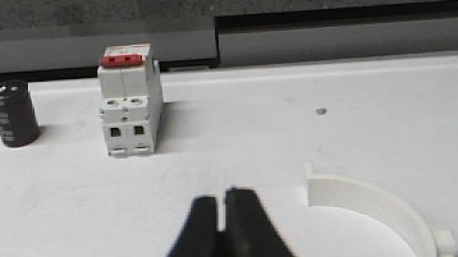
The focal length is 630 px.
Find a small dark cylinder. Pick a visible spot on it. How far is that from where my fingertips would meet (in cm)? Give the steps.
Where the fingertips would meet: at (234, 242), depth ≈ 11.7 cm
Small dark cylinder: at (10, 100), depth ≈ 48.1 cm
Forward = object depth - fingertip depth = 48.1 - 11.7 = 36.4 cm
Right of the fingertips ≈ -16.1 cm
Down from the fingertips ≈ -0.9 cm
Total distance = sqrt(forward^2 + right^2 + down^2) = sqrt(36.4^2 + (-16.1)^2 + (-0.9)^2) = 39.8 cm
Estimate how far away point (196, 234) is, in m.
0.096
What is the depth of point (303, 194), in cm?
41.6
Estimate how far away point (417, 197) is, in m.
0.403
